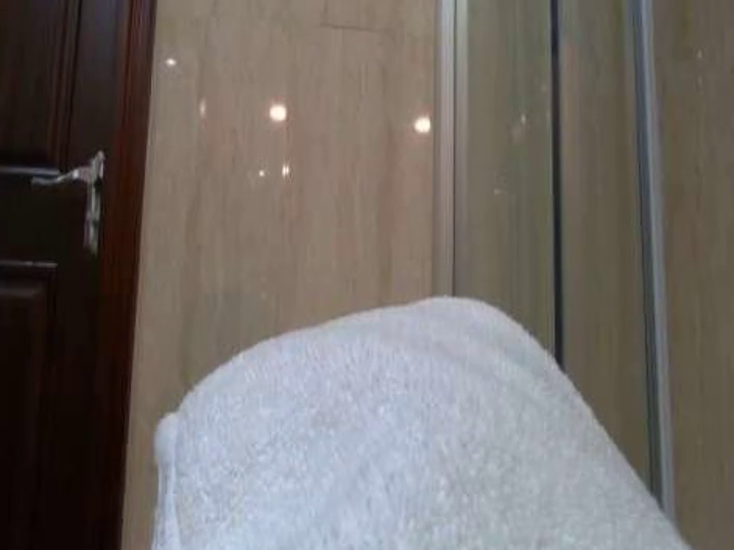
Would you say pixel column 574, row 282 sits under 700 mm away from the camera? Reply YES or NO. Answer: YES
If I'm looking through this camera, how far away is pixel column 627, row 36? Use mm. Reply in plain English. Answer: It's 442 mm away.
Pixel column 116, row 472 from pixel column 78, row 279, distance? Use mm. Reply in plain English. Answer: Just about 291 mm.
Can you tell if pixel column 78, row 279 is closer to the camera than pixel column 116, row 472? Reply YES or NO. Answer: NO
